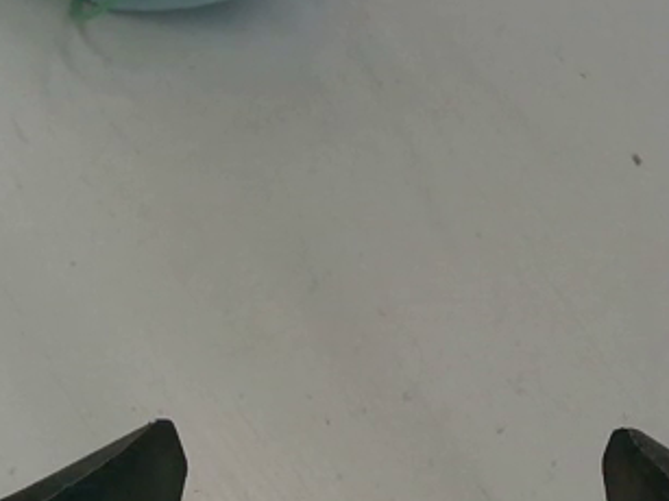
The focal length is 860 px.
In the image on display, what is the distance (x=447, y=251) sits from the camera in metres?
0.413

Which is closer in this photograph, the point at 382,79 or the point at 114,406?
the point at 114,406

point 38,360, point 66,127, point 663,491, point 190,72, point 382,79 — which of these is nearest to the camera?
point 663,491

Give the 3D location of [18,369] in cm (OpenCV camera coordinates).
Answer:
(-12.3, 4.7, 34.4)

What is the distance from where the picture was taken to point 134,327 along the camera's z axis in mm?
362

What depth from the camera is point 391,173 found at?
422mm

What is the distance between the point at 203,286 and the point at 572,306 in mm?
181

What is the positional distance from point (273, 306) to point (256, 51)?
5.04 inches

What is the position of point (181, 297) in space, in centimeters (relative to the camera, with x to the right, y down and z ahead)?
(-6.4, 2.1, 37.2)

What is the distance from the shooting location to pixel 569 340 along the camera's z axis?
0.413 meters

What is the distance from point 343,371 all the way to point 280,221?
2.94 inches

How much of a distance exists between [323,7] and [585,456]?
25.7 centimetres

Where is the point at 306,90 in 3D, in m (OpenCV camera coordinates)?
(-0.012, -0.076, 0.427)

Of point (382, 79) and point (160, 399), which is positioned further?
point (382, 79)

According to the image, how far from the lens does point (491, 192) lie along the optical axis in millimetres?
433

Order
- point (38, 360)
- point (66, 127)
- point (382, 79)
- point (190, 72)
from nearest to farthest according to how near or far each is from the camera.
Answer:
point (38, 360)
point (66, 127)
point (190, 72)
point (382, 79)

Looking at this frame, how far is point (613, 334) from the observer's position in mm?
421

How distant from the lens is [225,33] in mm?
427

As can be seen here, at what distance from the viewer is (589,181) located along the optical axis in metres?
0.453

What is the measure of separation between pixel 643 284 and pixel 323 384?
0.185m

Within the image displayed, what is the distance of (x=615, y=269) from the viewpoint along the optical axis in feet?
1.433

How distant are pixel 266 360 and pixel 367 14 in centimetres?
19.2

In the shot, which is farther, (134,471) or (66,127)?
(66,127)
